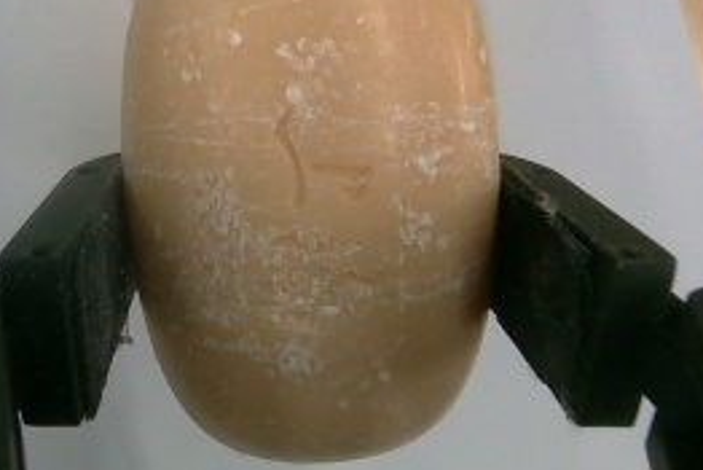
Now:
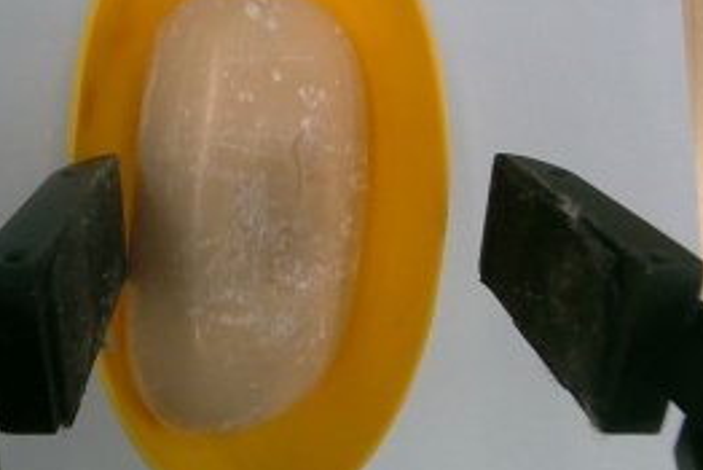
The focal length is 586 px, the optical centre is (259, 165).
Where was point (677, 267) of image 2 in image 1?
on the gripper
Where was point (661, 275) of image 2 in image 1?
on the gripper
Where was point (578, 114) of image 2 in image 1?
out of view
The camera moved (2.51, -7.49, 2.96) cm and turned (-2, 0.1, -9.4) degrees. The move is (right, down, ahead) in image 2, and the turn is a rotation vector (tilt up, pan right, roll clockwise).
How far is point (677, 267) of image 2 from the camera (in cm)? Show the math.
Same point in image 1: it moves with the camera, so can't triangulate
Estimated depth ≈ 6.5 cm
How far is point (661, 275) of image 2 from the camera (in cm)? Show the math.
Same point in image 1: it moves with the camera, so can't triangulate
Estimated depth ≈ 6.5 cm
